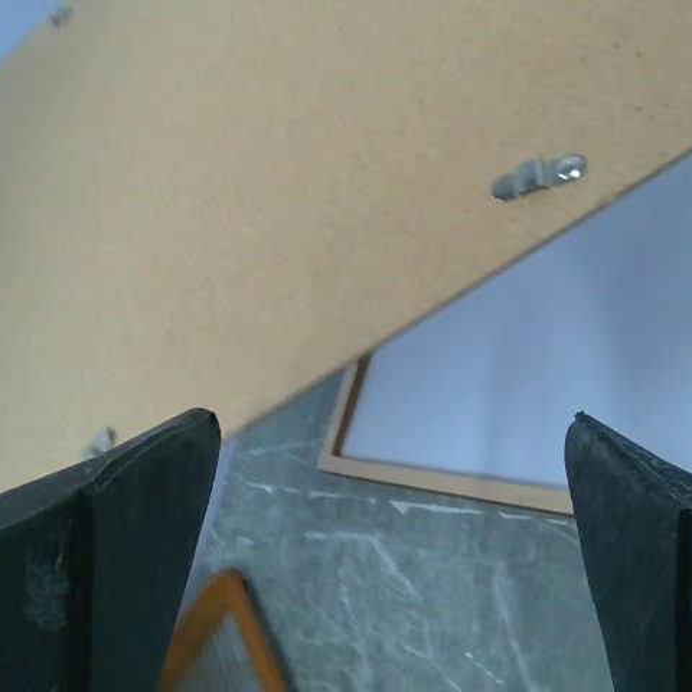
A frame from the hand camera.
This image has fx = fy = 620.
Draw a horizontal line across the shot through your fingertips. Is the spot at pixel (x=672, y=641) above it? No.
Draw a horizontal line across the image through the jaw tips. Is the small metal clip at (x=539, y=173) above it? Yes.
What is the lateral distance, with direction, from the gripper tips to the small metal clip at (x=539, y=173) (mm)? It's 37 mm right.
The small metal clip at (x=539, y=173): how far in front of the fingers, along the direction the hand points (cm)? The small metal clip at (x=539, y=173) is 5.3 cm ahead.
